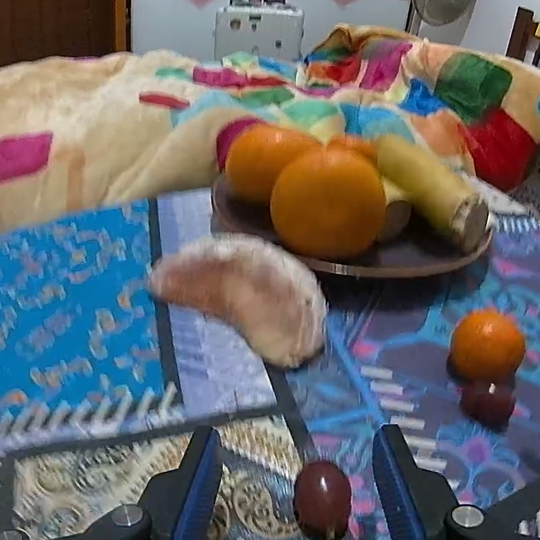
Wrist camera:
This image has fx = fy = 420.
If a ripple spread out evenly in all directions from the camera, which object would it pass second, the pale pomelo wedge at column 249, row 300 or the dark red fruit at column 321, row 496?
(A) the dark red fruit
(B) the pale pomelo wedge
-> (B) the pale pomelo wedge
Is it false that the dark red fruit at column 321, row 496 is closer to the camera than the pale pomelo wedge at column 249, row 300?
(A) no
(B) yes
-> (A) no
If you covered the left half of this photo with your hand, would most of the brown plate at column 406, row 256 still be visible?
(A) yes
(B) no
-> (A) yes
